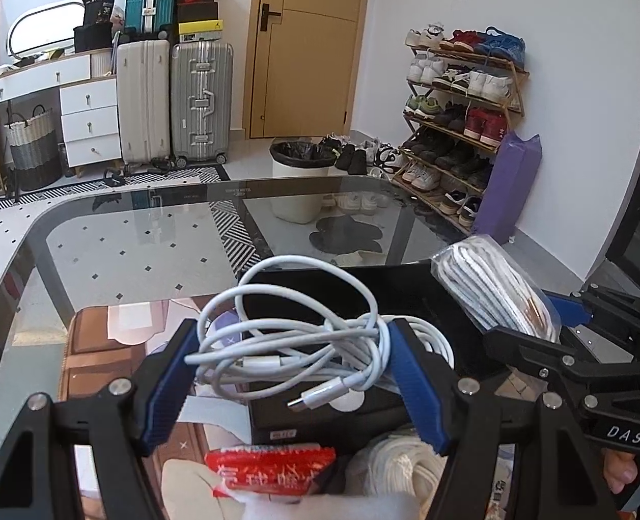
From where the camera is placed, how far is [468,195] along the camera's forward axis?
1.487 m

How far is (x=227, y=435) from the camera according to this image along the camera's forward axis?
184 mm

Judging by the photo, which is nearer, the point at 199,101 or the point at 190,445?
the point at 190,445

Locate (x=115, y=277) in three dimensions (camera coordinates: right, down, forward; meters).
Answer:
(-0.230, 0.024, 0.300)

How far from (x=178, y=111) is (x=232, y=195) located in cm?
134.2

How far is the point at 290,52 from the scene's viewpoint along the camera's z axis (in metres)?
1.934

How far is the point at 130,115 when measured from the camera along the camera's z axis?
1.328 metres

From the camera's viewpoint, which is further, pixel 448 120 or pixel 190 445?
pixel 448 120

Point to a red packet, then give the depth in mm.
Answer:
(268,463), 123 mm

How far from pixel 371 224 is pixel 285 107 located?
6.743 feet

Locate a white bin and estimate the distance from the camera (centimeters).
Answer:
[300,164], 112.4 centimeters

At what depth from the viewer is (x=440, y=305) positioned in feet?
0.834

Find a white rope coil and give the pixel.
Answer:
[400, 468]

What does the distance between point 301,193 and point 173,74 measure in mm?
1368

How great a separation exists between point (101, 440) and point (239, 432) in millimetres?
159

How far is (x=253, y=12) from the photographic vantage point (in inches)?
63.91

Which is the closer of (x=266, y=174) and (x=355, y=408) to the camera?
(x=355, y=408)

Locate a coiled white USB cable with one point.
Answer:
(298, 335)

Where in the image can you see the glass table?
(120,249)

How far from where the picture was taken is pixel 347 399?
0.487ft

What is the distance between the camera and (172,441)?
170 millimetres

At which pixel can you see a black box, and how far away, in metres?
[349,300], 0.241 metres

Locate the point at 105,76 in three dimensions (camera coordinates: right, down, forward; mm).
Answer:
(-1115, -955, 1142)
